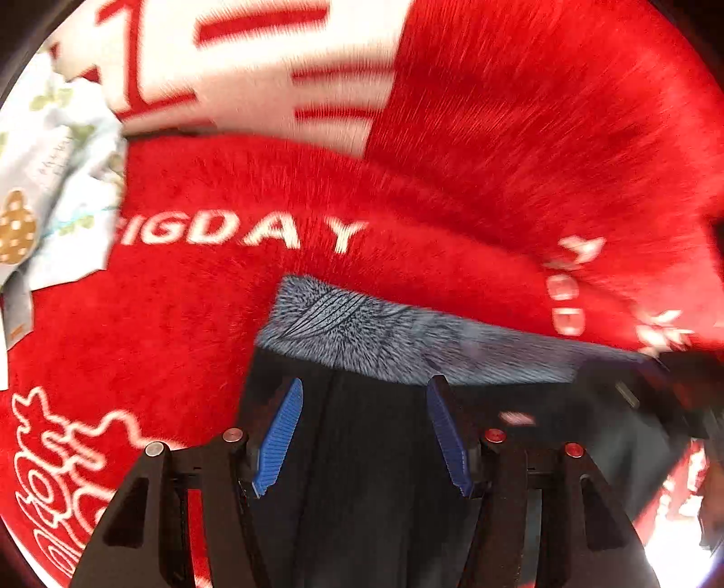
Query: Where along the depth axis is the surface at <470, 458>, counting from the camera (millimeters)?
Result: It's about 68 mm away.
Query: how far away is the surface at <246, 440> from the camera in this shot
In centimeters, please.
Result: Maybe 7.3 cm.
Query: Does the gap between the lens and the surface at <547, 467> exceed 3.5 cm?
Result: Yes.
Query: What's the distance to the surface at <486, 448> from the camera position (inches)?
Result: Roughly 2.8 in from the viewpoint.
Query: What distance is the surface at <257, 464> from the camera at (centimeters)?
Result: Approximately 6.7 cm.
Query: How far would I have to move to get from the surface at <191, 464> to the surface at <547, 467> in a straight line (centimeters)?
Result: Roughly 10.8 cm in a straight line.
